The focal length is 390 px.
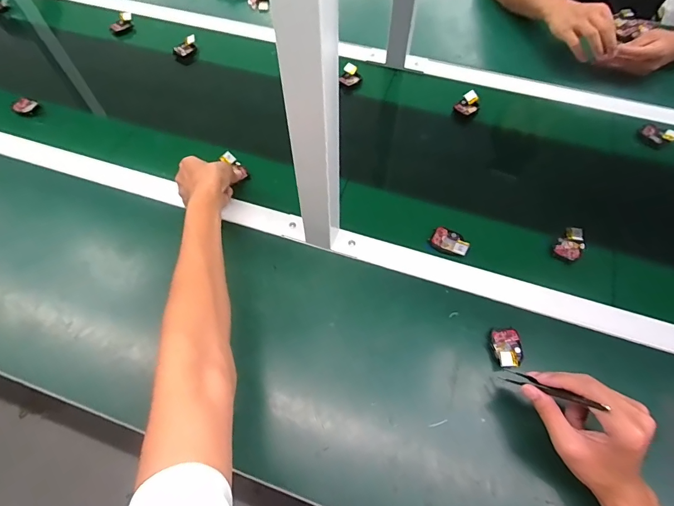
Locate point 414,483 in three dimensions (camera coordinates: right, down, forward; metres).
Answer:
(0.093, 0.276, 0.463)

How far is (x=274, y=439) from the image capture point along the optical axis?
19.44 inches

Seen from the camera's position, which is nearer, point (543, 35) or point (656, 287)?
point (656, 287)

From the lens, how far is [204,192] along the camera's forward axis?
46.8 centimetres

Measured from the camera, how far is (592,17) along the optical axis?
680 millimetres

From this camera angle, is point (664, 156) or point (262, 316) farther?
point (664, 156)

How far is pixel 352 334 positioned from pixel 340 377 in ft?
0.192

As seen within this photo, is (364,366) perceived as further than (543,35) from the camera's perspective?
No

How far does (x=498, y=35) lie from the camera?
908 millimetres

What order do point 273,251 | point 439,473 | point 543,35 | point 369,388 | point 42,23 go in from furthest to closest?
point 42,23
point 543,35
point 273,251
point 369,388
point 439,473

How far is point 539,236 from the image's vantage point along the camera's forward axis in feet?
1.845

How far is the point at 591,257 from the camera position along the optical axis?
0.550m

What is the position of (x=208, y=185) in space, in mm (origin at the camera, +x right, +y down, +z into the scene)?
(-160, -84, 479)

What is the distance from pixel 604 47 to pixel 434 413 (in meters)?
0.695

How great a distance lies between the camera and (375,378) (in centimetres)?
50.9

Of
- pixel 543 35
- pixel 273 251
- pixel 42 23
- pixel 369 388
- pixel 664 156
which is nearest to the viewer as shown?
pixel 369 388

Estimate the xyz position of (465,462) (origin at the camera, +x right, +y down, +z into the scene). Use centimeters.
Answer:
(15.0, 24.5, 45.2)

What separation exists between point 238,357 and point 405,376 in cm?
22.5

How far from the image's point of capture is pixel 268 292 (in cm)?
54.5

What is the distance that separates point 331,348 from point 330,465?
14.1 cm

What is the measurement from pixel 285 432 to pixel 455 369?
23.3 centimetres

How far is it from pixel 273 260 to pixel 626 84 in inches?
32.69

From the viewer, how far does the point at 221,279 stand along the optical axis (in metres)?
0.439
